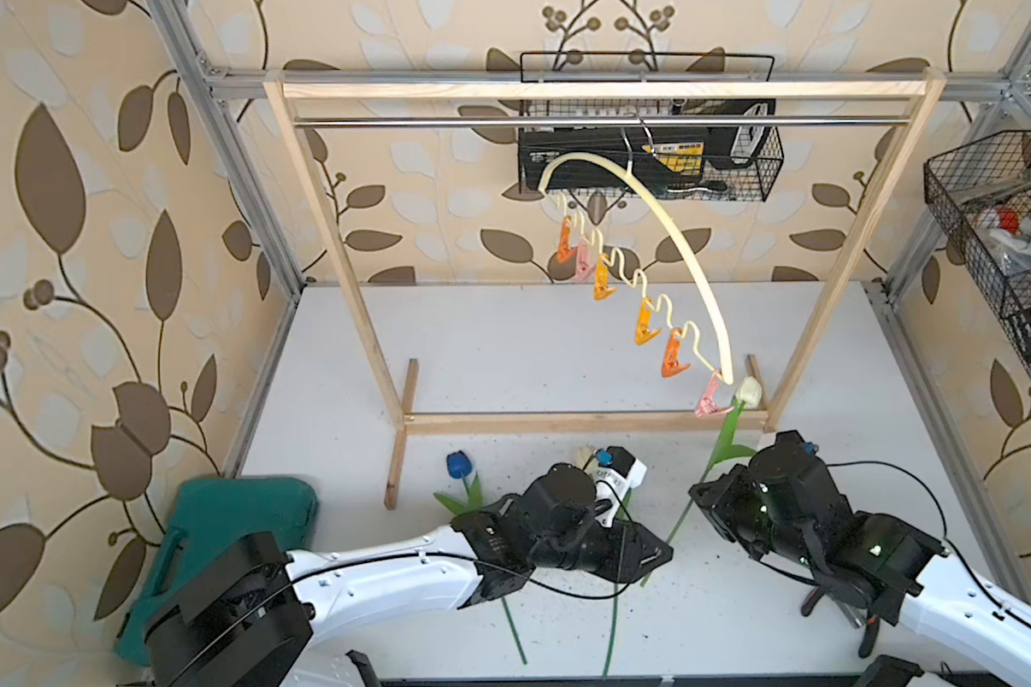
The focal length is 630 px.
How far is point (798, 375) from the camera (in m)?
0.897
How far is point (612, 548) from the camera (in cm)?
69.4
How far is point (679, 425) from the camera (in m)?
0.999
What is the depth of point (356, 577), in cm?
49.9
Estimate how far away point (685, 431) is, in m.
1.021
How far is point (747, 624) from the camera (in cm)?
83.9
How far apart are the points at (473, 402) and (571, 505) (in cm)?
47.4
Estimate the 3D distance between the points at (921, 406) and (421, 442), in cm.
84.3
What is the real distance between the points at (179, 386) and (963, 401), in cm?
125.4
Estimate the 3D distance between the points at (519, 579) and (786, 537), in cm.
26.9
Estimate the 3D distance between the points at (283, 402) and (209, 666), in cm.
71.2
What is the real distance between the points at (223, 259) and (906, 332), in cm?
124.2
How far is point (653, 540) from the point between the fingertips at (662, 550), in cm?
4.6
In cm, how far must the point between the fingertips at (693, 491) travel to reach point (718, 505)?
11.1
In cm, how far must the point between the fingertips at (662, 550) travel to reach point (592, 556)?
12.5
